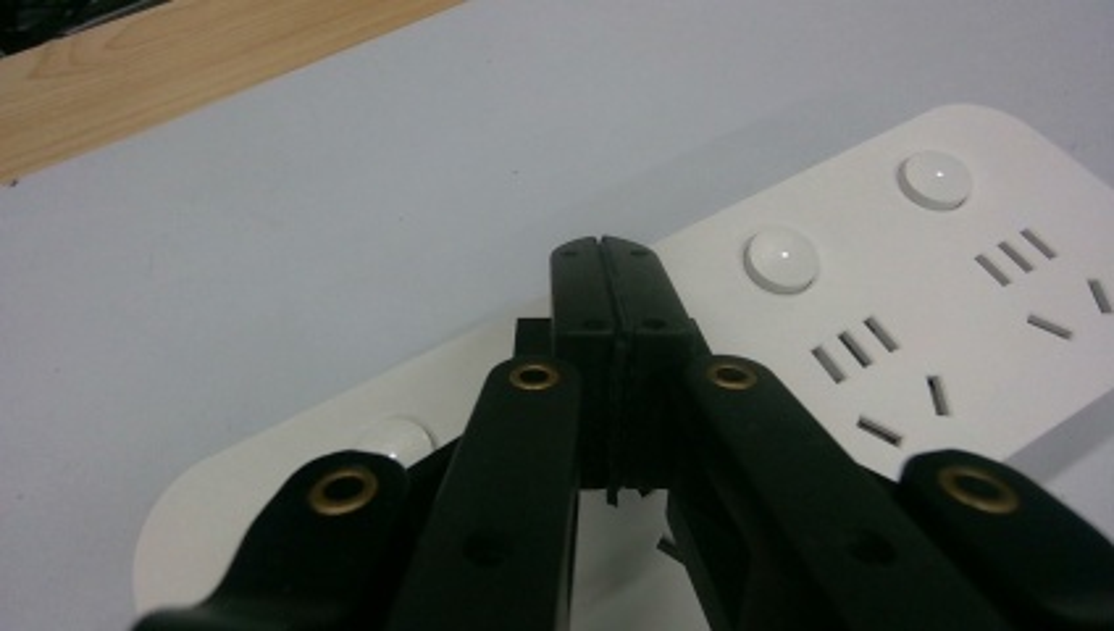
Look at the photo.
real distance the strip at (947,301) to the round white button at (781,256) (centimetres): 3
